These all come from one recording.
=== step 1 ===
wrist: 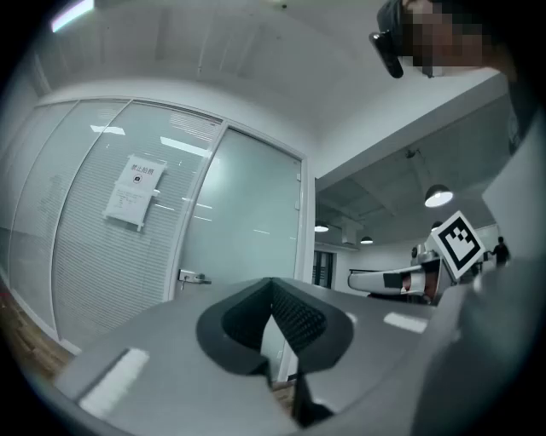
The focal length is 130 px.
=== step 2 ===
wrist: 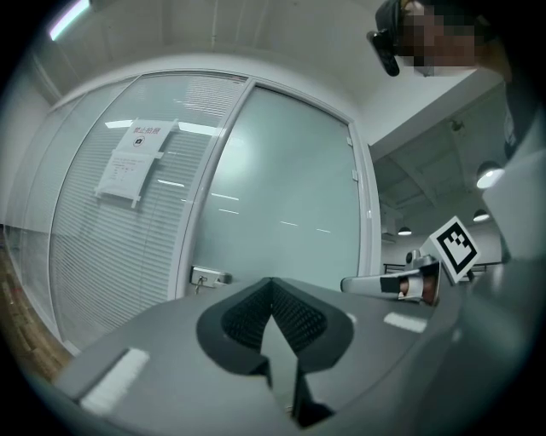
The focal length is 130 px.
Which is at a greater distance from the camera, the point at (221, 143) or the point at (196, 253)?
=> The point at (221, 143) is further.
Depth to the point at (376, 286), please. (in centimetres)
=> It's 10 centimeters away.
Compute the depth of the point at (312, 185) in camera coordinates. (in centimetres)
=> It's about 63 centimeters away.
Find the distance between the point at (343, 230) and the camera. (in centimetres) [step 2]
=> It's about 63 centimeters away.
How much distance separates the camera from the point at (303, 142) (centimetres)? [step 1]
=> Approximately 134 centimeters.
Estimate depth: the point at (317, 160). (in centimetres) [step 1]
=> It's roughly 135 centimeters from the lens.
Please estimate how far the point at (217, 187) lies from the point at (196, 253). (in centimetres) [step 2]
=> About 27 centimeters apart.
